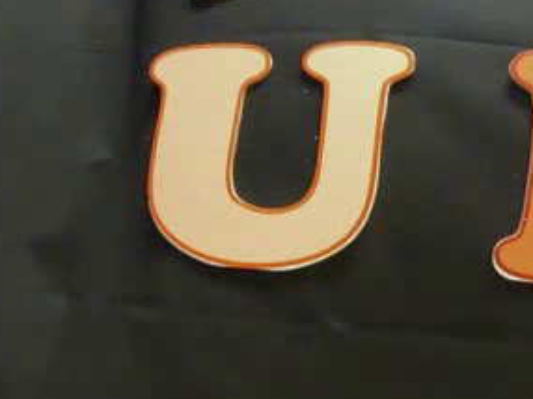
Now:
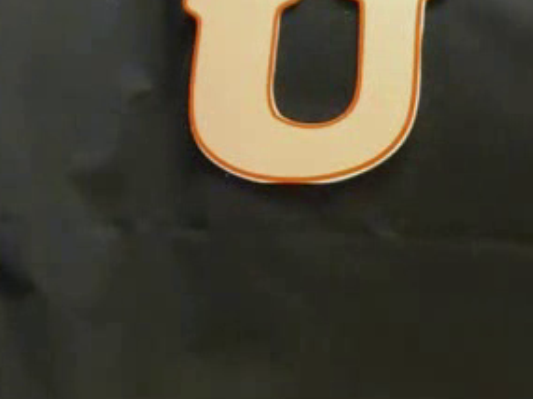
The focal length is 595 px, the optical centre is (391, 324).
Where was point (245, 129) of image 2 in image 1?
[201, 209]
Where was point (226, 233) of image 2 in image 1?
[178, 314]
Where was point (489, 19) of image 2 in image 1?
[451, 107]
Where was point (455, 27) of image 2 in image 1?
[417, 114]
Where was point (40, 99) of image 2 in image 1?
[1, 161]
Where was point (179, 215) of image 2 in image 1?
[132, 291]
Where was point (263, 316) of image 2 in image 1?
[209, 397]
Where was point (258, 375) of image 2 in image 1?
out of view
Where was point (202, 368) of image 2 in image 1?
out of view
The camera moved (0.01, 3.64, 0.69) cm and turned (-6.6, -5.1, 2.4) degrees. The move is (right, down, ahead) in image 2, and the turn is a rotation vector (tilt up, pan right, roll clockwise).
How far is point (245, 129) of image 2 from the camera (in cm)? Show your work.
In image 1: (201, 209)
Lens distortion: too large to triangulate
Depth by eye ≈ 62.9 cm
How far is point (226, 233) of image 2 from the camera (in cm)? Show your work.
In image 1: (178, 314)
Lens distortion: too large to triangulate
Depth by eye ≈ 65.4 cm
